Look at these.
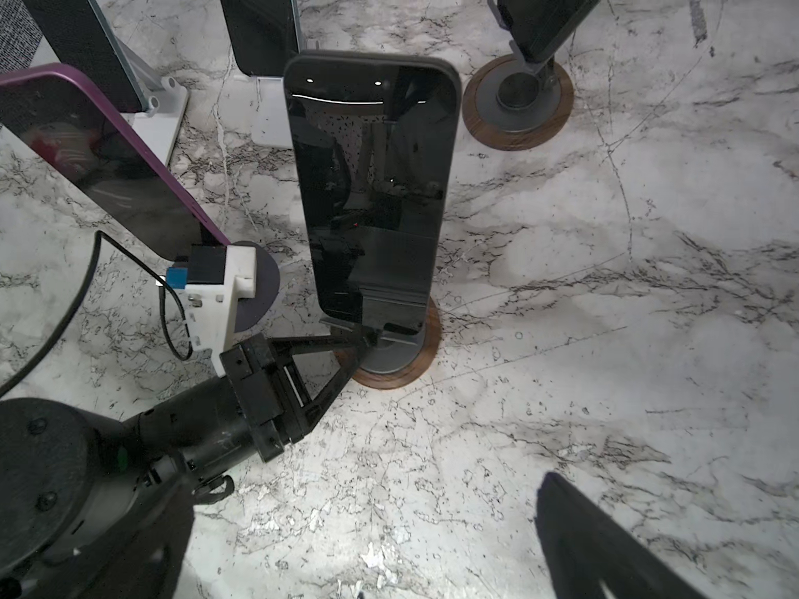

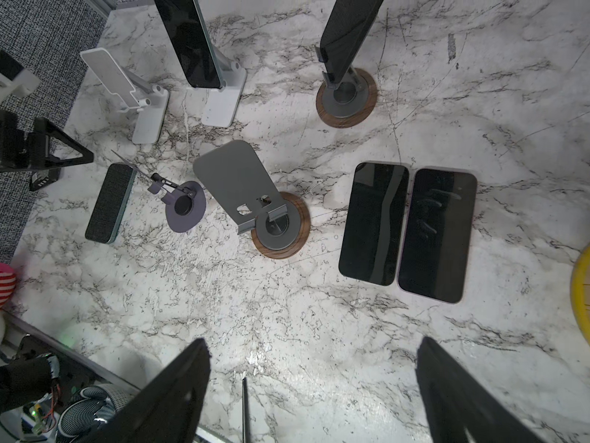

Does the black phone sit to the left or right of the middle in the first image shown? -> left
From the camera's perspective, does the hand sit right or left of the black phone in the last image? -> right
